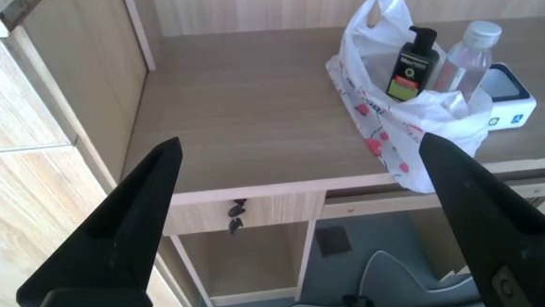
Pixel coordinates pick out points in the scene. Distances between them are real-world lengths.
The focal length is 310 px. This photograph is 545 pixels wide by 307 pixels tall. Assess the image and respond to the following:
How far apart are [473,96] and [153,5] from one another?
647 mm

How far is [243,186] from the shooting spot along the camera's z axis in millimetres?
462

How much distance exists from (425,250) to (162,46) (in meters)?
1.068

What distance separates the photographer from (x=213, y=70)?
0.655 metres

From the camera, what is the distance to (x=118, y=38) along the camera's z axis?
51.4cm

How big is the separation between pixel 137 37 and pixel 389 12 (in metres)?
0.490

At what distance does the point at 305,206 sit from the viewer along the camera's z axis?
548 mm

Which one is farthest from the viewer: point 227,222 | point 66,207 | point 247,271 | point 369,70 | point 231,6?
point 247,271

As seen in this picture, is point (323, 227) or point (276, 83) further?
point (323, 227)

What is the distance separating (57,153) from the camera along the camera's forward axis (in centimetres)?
37.0

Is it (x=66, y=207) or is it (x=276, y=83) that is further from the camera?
(x=276, y=83)

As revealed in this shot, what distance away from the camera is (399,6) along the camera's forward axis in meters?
0.589

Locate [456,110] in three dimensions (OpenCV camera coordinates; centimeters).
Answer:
(25.3, -5.9, 42.8)

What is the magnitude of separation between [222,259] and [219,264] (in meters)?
0.020

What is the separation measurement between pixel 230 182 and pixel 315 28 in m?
0.494

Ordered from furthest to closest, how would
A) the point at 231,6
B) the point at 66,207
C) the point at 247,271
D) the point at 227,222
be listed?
the point at 247,271, the point at 231,6, the point at 227,222, the point at 66,207

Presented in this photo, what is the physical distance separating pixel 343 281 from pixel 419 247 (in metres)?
0.316

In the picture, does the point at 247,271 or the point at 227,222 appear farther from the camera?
the point at 247,271

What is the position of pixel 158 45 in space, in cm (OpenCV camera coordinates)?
(-25.4, -24.0, 69.0)

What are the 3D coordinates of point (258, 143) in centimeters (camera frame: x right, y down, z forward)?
(-2.3, -1.6, 52.3)

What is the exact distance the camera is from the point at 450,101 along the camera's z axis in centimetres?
43.7

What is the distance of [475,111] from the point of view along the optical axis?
0.421 metres

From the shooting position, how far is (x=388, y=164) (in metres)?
0.487
